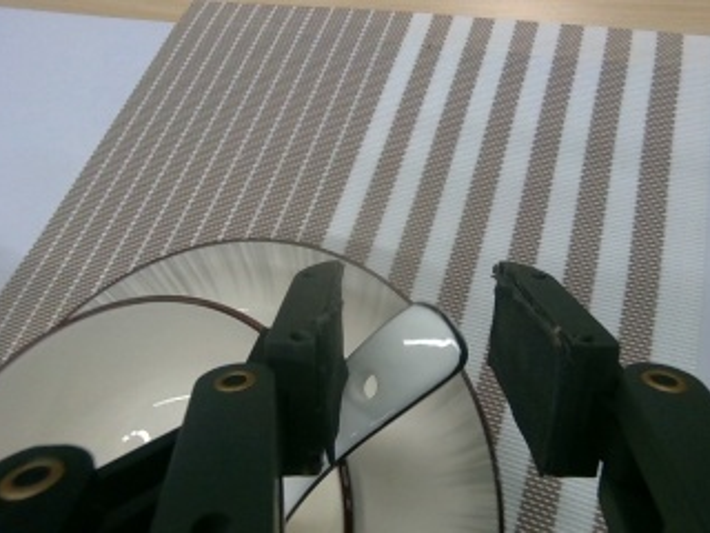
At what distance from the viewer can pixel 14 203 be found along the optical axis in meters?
0.270

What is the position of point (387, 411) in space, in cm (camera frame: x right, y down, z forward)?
(0.6, 2.5, 8.4)

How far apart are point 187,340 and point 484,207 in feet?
0.433

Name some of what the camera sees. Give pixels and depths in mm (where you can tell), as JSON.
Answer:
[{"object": "striped mat", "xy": [524, 123], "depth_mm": 222}, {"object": "white spoon", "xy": [404, 363]}]

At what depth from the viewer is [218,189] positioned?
24.3 centimetres

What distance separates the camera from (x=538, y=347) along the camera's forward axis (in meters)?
0.079

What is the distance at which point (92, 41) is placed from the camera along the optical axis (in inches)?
12.65

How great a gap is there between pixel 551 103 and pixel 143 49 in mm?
247

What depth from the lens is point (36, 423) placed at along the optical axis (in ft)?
0.464

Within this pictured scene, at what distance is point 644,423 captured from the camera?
0.060 metres

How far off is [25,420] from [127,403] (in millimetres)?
26

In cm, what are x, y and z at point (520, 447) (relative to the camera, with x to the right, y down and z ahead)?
(5.7, 6.3, 16.5)

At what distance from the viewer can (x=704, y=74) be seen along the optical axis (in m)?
0.213

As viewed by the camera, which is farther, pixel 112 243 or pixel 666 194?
pixel 112 243

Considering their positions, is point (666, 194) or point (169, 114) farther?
point (169, 114)

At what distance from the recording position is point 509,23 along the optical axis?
251mm

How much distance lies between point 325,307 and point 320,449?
0.91 inches

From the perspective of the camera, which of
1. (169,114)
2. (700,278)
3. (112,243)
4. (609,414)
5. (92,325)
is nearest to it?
(609,414)
